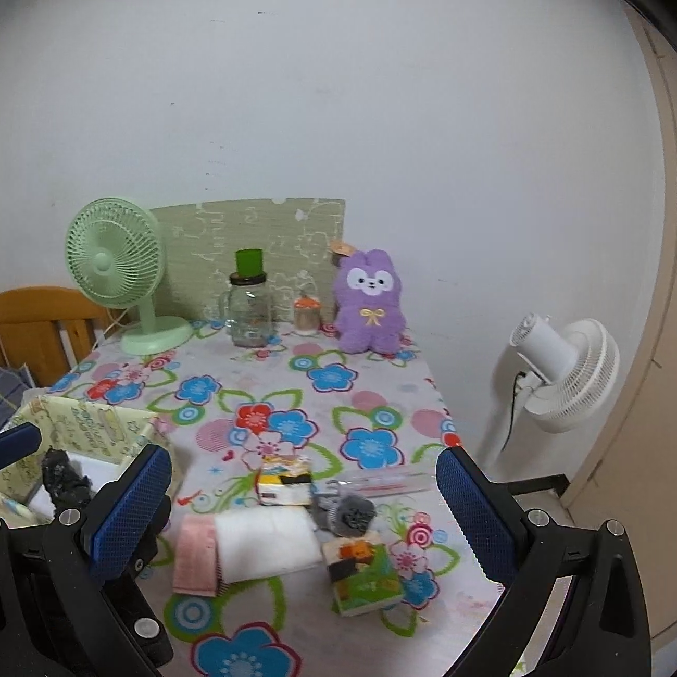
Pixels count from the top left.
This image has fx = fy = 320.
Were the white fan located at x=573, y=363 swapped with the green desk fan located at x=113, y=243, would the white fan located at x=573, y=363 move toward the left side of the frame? Yes
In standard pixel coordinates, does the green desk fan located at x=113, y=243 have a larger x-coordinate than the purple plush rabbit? No
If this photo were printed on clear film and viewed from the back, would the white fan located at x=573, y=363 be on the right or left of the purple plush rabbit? Left
